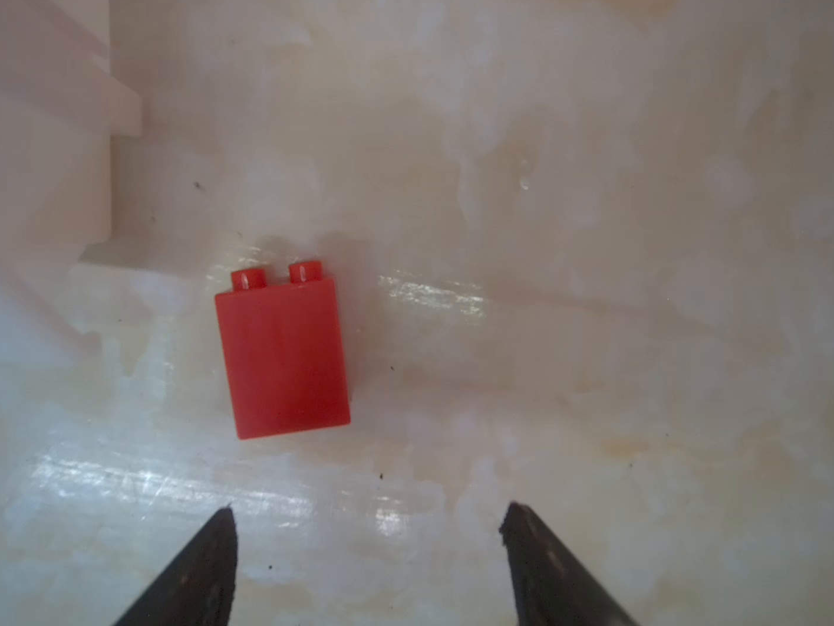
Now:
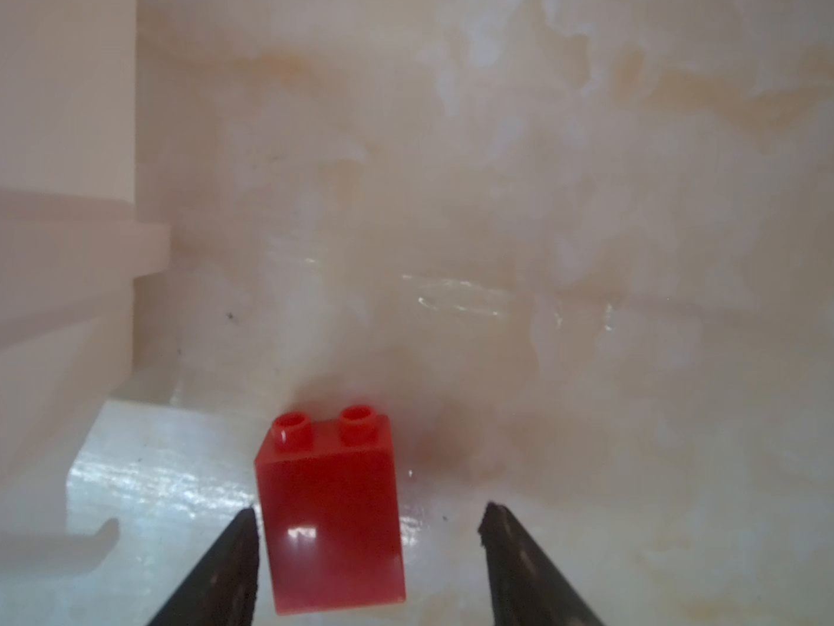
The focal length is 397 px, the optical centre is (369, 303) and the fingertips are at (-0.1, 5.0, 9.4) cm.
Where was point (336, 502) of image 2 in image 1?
[287, 333]
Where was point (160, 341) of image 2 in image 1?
[136, 208]
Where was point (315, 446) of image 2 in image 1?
[269, 285]
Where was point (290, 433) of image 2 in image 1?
[249, 277]
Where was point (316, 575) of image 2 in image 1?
[271, 400]
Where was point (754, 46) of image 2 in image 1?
out of view
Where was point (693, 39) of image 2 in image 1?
out of view
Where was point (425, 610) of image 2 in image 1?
[378, 457]
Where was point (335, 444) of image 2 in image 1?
[287, 282]
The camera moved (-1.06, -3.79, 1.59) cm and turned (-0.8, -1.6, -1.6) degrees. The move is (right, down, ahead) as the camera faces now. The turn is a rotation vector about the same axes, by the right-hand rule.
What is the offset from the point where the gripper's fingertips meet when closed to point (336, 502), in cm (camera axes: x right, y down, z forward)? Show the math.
Match in image 1: (287, 333)
Lens distortion: small
Corrected for the turn = (287, 333) rotated by (0.8, 1.6, 1.6) degrees = (298, 325)
Parallax in y = 325 - 502 = -177 px
Pixels from centre = 325 - 303 = 22 px
Depth = (focal length · move down - pixels from centre · move ahead) / parallax = (397 · (-3.79) - 22 · 1.59) / (-177) = (-1504.63 - 34.98) / (-177) = -1539.61 / (-177) = 8.7 cm
Right of the camera ≈ -0.7 cm
Down from the camera ≈ 4.1 cm
Offset = (right, down, depth) - fingertips = (-0.7, 4.1, 8.7) - (-0.1, 5.0, 9.4) = (-0.6, -0.9, -0.7) cm
Is that point where the fingertips would close? maybe
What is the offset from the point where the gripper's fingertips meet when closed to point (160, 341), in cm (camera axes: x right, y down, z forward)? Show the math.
Match in image 1: (136, 208)
Lens distortion: small
Corrected for the turn = (136, 208) rotated by (0.8, 1.6, 1.6) degrees = (153, 197)
Parallax in y = 197 - 341 = -144 px
Pixels from centre = 197 - 303 = -106 px
Depth = (focal length · move down - pixels from centre · move ahead) / parallax = (397 · (-3.79) - (-106) · 1.59) / (-144) = (-1504.63 - (-168.54)) / (-144) = -1336.09 / (-144) = 9.3 cm
Right of the camera = (x - centre x) · depth / focal length = (160 - 369) · 9.3 / 397 = -4.9 cm
Down from the camera = (y - centre y) · depth / focal length = (341 - 303) · 9.3 / 397 = 0.9 cm
Offset = (right, down, depth) - fingertips = (-4.9, 0.9, 9.3) - (-0.1, 5.0, 9.4) = (-4.8, -4.1, -0.1) cm
Is that point where the fingertips would close? no
